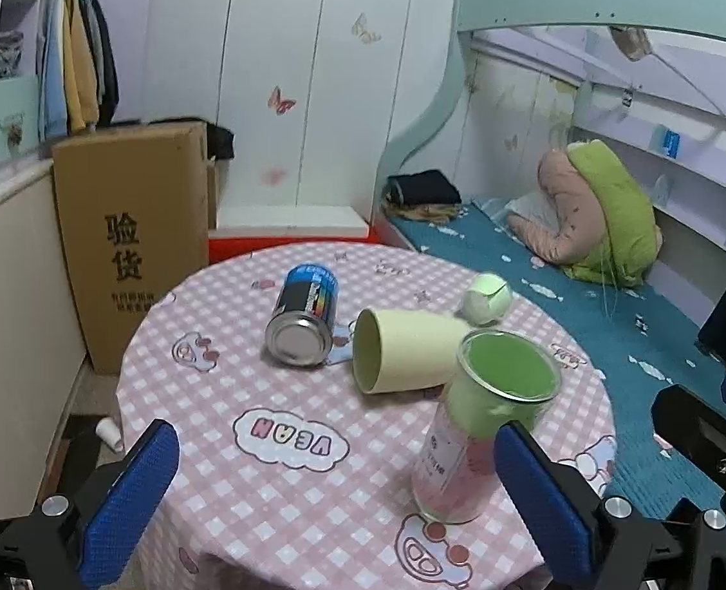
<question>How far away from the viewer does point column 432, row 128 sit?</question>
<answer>~181.7 centimetres</answer>
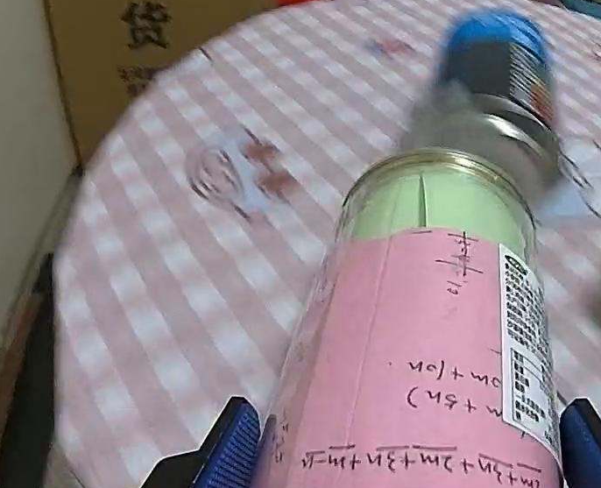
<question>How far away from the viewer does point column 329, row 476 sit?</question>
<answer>~8.4 centimetres</answer>
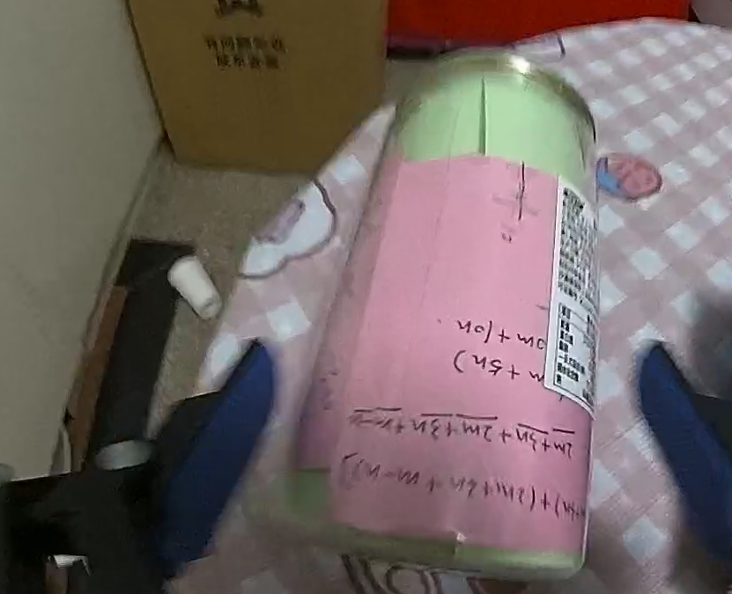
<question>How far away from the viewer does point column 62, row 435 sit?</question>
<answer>~82.0 centimetres</answer>
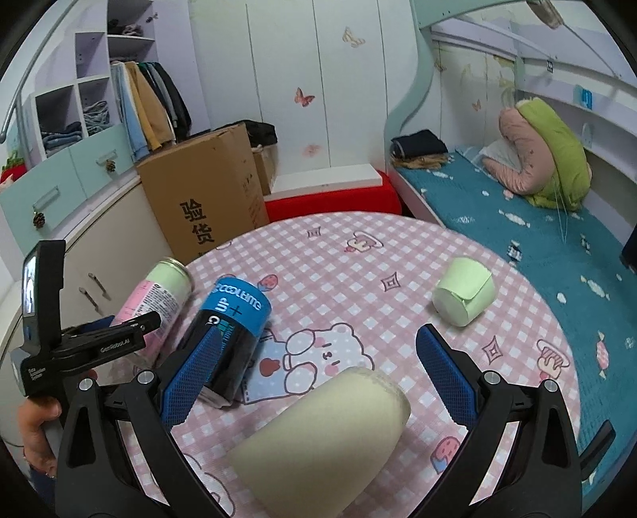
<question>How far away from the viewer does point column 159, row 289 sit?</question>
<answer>~23.7 centimetres</answer>
